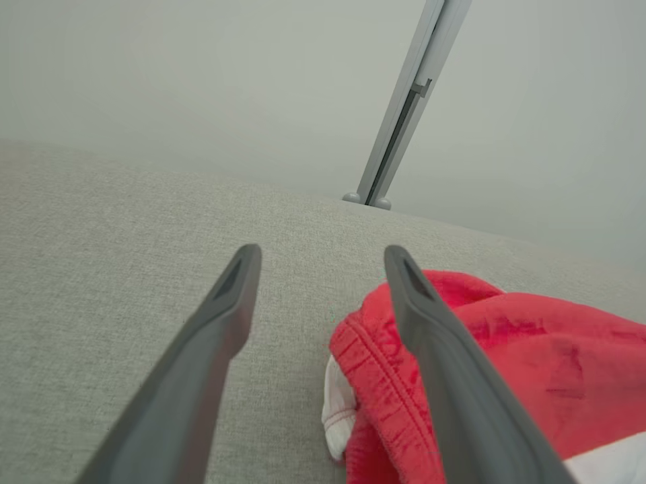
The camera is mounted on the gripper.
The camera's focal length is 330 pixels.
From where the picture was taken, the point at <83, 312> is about twenty centimetres away.
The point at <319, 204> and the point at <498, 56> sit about forty-eight centimetres from each other.
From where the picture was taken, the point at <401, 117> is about sixty-six centimetres away.
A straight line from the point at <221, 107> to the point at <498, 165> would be sixty centimetres long.
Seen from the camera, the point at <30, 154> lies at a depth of thirty-four centimetres.
